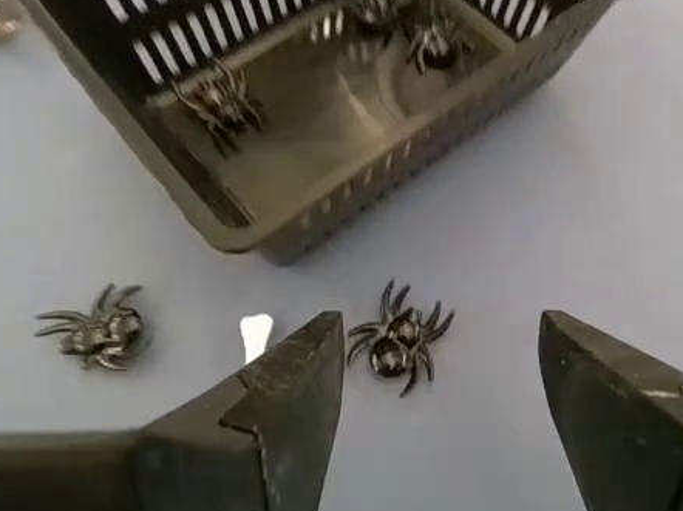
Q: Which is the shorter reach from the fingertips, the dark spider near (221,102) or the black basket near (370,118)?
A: black basket
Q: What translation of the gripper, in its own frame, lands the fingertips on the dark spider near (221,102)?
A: left 2.9 inches, up 1.7 inches, forward 3.7 inches
